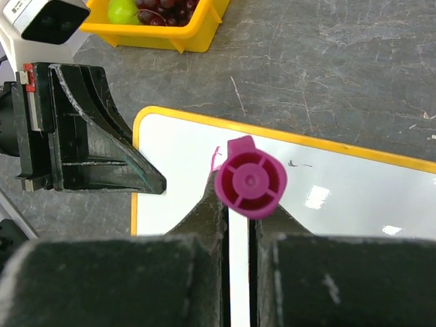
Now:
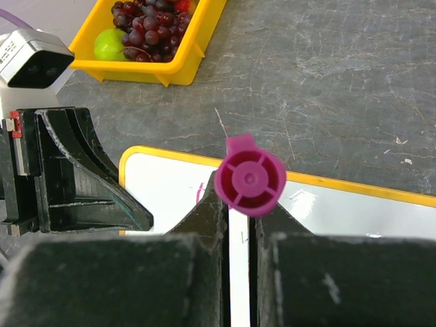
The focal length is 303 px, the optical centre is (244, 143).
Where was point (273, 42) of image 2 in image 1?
[295, 7]
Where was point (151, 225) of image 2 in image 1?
[164, 188]
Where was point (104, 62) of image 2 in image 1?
[118, 25]
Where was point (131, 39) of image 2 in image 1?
[145, 2]
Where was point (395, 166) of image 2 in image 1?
[421, 142]
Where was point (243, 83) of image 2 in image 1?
[261, 51]
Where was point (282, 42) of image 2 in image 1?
[305, 7]
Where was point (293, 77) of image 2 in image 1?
[314, 46]
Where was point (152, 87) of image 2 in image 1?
[167, 54]
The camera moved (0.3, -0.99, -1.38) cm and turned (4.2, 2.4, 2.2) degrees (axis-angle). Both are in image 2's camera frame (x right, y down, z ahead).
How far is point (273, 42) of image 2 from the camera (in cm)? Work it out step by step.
In image 1: (295, 7)
Lens distortion: small
Without the rotation = (295, 7) rotated by (-4.2, -2.4, -2.2) degrees = (276, 32)
Shift in y = 32 - 42 = -10 px
Pixels from centre = 32 - 143 = -111 px
Depth = (focal length · move down - pixels from centre · move ahead) / shift = (303 · (-0.99) - (-111) · (-1.38)) / (-10) = (-299.97 - 153.18) / (-10) = -453.15 / (-10) = 45.3 cm
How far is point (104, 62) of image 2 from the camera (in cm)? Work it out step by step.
In image 1: (118, 25)
Lens distortion: small
Without the rotation = (118, 25) rotated by (-4.2, -2.4, -2.2) degrees = (102, 53)
Shift in y = 53 - 62 = -9 px, too small to triangulate
Estimated depth ≈ 46.5 cm
